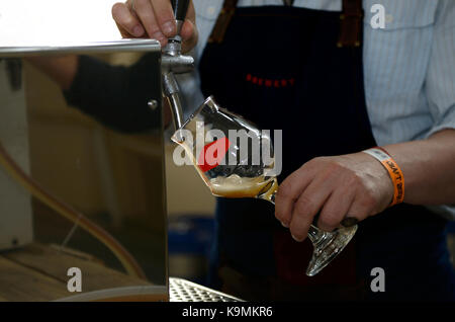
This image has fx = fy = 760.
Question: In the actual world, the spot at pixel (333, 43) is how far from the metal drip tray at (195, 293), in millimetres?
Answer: Best guess: 313 mm.

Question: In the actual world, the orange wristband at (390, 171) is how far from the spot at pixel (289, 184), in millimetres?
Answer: Best guess: 99 mm.

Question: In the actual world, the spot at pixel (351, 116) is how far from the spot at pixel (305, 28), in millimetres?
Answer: Best guess: 113 mm.

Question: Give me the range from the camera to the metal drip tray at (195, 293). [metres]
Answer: 0.759 m.

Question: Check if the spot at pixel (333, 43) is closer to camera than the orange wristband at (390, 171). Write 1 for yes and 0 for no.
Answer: 0

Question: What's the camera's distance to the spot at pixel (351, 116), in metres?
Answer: 0.840 m or so.

